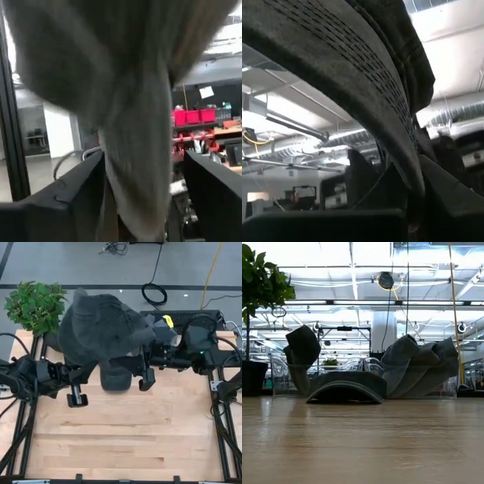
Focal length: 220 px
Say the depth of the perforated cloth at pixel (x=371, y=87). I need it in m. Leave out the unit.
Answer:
0.08
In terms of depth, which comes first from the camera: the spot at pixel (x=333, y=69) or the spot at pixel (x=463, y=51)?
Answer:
spot at pixel (x=333, y=69)
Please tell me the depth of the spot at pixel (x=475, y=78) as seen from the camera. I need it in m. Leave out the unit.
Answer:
3.35
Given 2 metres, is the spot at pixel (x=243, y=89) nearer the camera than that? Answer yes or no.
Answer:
No
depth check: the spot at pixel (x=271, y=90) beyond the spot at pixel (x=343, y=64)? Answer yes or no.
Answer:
Yes
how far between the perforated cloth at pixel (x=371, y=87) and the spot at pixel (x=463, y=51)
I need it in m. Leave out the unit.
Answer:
3.07
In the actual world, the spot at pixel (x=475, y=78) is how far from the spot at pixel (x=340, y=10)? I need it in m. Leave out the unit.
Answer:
3.79
